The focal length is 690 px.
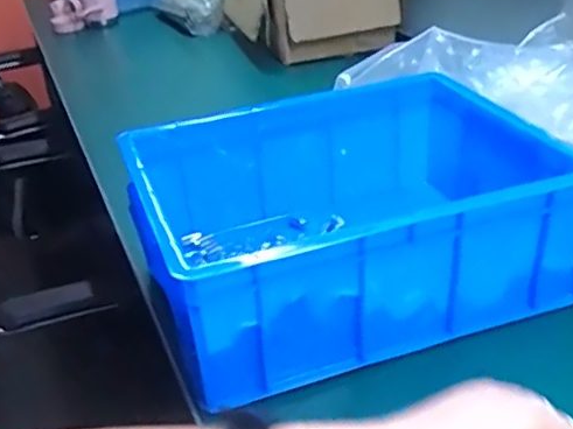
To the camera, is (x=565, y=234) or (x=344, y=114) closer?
(x=565, y=234)

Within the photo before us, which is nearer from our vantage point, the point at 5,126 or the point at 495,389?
the point at 495,389

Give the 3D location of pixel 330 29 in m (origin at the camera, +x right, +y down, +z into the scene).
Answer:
(0.075, -0.313, 1.176)

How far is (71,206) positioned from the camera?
158.3cm

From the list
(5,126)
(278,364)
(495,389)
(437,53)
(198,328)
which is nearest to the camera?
(495,389)

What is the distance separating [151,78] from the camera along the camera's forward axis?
1.65m

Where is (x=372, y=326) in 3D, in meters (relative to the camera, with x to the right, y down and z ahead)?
(0.065, 0.085, 0.519)

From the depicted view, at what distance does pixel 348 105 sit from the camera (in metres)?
0.71

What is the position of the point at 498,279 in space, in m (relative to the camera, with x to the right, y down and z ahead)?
(0.166, 0.051, 0.540)

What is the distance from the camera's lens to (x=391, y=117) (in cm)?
72.4

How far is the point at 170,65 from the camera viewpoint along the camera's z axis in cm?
165.2

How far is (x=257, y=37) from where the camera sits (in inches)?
45.67

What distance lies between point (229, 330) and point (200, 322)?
25 millimetres

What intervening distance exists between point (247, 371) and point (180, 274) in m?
0.11

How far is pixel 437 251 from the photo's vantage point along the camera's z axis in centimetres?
50.0

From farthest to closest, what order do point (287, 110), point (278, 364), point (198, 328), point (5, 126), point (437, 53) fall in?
point (5, 126) → point (437, 53) → point (287, 110) → point (278, 364) → point (198, 328)

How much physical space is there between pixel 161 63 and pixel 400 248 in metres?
1.28

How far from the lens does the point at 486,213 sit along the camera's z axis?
49.7 cm

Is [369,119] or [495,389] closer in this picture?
[495,389]

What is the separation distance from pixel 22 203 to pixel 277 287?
1.24 metres

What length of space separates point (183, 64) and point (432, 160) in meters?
1.05

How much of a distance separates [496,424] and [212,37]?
121.9 centimetres

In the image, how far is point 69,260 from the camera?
5.070ft
